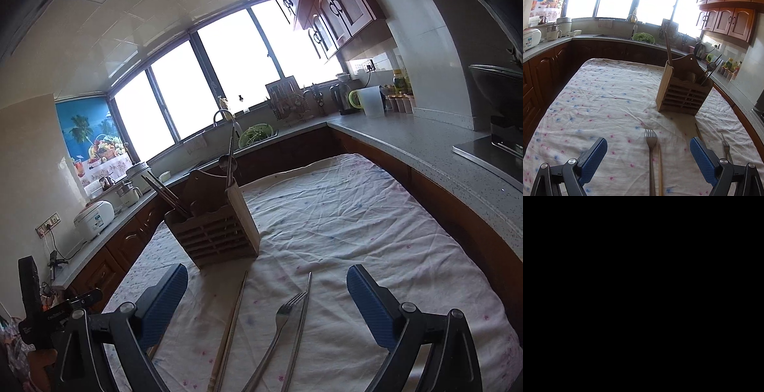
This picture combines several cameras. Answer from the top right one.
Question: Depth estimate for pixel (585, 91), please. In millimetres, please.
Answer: 338 mm

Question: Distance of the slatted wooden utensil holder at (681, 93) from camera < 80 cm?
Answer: yes

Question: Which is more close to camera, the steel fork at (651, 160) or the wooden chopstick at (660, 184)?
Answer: the wooden chopstick

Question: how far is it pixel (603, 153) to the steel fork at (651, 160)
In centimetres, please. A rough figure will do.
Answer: 14 cm

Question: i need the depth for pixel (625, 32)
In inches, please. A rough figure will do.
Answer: 60 in

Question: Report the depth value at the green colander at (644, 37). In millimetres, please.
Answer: 1395 mm

